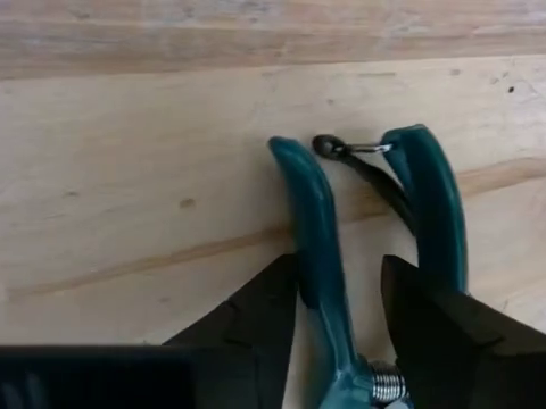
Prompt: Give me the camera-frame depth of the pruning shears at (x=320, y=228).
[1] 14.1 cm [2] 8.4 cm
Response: 2

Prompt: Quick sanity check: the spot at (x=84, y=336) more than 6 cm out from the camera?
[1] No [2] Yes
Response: 2

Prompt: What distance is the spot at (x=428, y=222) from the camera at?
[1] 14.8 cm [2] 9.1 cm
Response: 2

